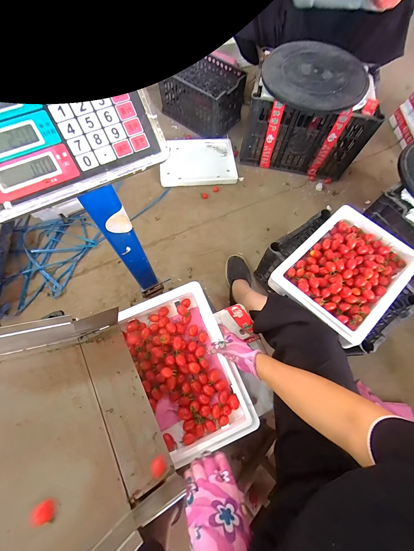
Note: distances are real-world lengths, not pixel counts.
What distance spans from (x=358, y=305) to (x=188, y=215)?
2.358 ft

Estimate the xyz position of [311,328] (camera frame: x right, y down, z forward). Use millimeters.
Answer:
(208, 105, 455)

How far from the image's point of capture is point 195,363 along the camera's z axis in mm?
525

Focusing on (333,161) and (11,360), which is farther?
(333,161)

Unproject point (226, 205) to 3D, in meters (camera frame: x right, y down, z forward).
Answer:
(0.085, -0.310, 1.015)

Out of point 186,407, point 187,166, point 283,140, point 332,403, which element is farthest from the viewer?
point 187,166

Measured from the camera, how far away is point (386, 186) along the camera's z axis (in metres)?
0.964

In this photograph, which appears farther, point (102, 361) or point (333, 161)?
point (333, 161)

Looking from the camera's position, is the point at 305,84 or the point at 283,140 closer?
the point at 305,84

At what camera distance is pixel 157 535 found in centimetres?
36.1

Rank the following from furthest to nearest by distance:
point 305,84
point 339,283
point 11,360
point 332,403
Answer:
point 305,84
point 339,283
point 11,360
point 332,403

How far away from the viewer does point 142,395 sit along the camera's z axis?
0.448 metres

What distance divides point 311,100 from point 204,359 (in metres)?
0.905

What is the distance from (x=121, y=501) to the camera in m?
0.366

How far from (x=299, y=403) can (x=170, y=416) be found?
0.930ft

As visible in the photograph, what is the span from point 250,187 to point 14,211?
940 millimetres

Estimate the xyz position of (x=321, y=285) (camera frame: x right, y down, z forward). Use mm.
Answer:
(307, 28, 617)

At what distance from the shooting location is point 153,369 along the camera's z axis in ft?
1.743

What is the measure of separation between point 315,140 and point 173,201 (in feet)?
2.025

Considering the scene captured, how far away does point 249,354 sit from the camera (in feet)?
1.510

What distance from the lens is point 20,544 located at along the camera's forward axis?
313mm

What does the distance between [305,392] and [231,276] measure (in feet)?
1.607

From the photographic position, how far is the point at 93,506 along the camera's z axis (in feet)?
1.172
